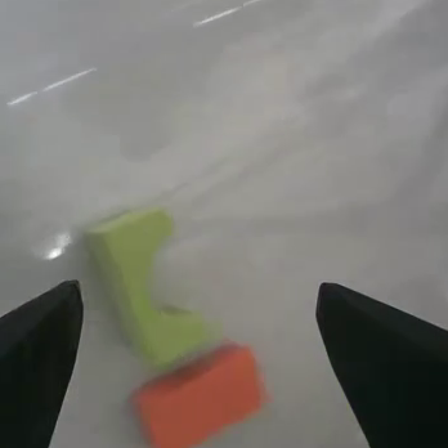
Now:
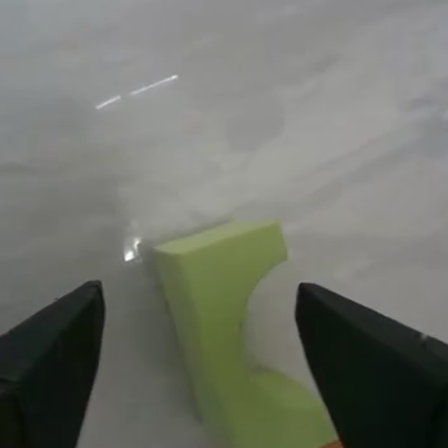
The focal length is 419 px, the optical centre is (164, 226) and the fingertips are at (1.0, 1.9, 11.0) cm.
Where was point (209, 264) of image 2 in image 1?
[125, 239]
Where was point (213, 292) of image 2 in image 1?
[131, 259]
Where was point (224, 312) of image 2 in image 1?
[140, 272]
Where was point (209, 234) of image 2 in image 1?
[122, 220]
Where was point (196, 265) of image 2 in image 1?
[116, 241]
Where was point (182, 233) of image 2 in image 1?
[102, 220]
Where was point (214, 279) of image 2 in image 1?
[128, 247]
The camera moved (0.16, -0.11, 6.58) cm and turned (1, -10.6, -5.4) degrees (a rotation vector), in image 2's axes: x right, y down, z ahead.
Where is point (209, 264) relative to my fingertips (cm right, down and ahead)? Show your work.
In image 1: (125, 239)
Lens distortion: small
Corrected for the turn = (125, 239) rotated by (-1, 10.6, 5.4) degrees = (201, 246)
Shift in y = 246 - 264 = -18 px
Pixels from centre = 246 - 226 = 20 px
Depth = (focal length * move down - pixels from centre * move ahead) / shift = (419 * (-0.11) - 20 * 6.58) / (-18) = (-46.09 - 131.6) / (-18) = -177.69 / (-18) = 9.9 cm
Right of the camera = (x - centre x) * depth / focal length = (209 - 164) * 9.9 / 419 = 1.1 cm
Down from the camera = (y - centre y) * depth / focal length = (264 - 226) * 9.9 / 419 = 0.9 cm
From the fingertips = (right, down, depth) - fingertips = (1.1, 0.9, 9.9) - (1.0, 1.9, 11.0) = (0.1, -1.0, -1.1) cm
Between the fingers? maybe
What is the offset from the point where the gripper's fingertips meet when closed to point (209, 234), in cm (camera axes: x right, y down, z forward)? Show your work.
In image 1: (122, 220)
Lens distortion: small
Corrected for the turn = (122, 220) rotated by (-1, 10.6, 5.4) degrees = (200, 227)
Shift in x = 200 - 209 = -9 px, too small to triangulate
Estimated depth ≈ 11.7 cm
Right of the camera = (x - centre x) * depth / focal length = (209 - 164) * 11.7 / 419 = 1.3 cm
Down from the camera = (y - centre y) * depth / focal length = (234 - 226) * 11.7 / 419 = 0.2 cm
From the fingertips = (right, down, depth) - fingertips = (1.3, 0.2, 11.7) - (1.0, 1.9, 11.0) = (0.3, -1.7, 0.7) cm
Between the fingers? maybe
